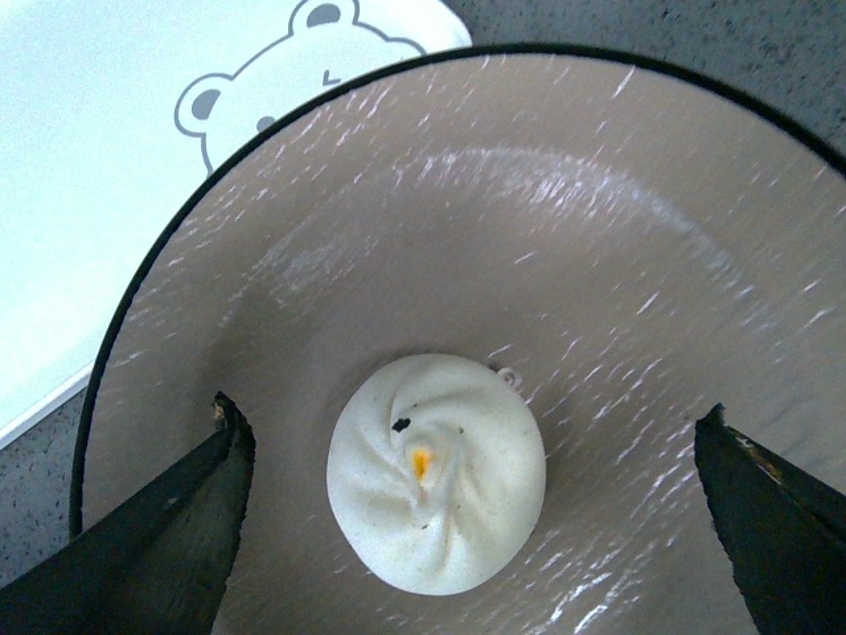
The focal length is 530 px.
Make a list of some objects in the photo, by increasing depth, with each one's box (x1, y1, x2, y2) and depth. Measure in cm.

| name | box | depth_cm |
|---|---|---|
| brown plate | [77, 46, 846, 635] | 14.3 |
| white bear cutting board | [0, 0, 471, 447] | 26.3 |

